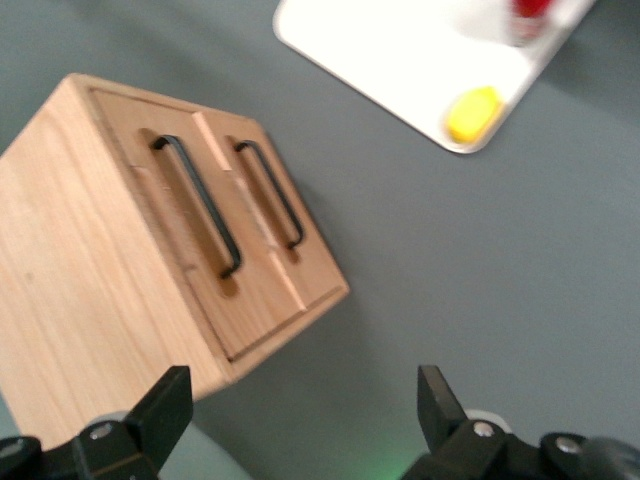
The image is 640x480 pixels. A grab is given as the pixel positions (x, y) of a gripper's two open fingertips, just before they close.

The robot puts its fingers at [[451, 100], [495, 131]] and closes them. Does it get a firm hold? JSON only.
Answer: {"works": true}

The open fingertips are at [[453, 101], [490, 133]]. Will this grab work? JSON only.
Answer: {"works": true}

